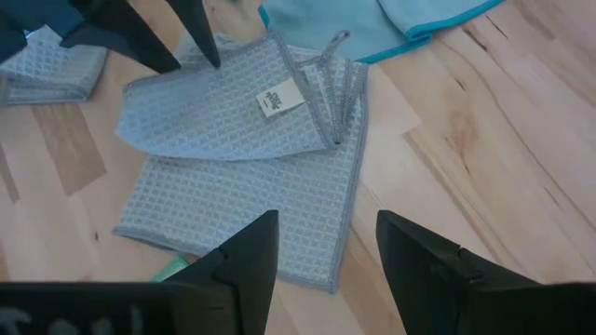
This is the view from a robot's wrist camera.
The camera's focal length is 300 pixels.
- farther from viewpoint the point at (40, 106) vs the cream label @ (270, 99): point at (40, 106)
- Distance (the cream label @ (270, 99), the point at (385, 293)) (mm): 175
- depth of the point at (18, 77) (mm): 297
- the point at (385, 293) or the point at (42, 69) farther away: point at (42, 69)
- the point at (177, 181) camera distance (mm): 262
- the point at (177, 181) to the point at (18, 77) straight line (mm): 204
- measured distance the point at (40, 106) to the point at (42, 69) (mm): 38
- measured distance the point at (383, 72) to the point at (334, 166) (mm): 94
